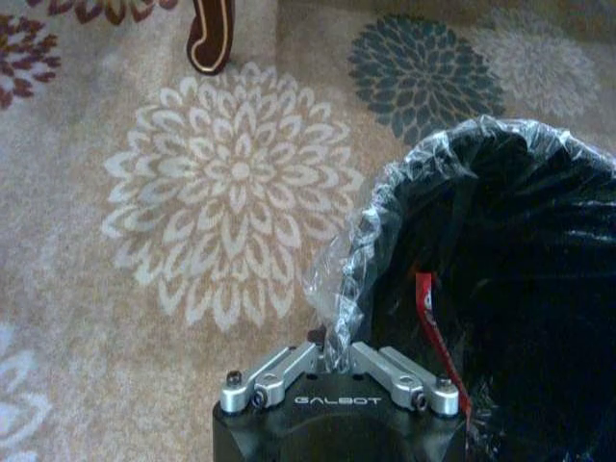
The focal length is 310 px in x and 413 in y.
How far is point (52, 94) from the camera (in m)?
0.568
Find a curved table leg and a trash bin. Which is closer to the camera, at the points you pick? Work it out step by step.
Curved table leg: at (208, 48), depth ≈ 59.8 cm
Trash bin: at (499, 207), depth ≈ 22.8 cm
Depths: 22.8 < 59.8
Closer to the camera: trash bin
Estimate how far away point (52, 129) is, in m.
0.540
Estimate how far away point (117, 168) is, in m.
0.526
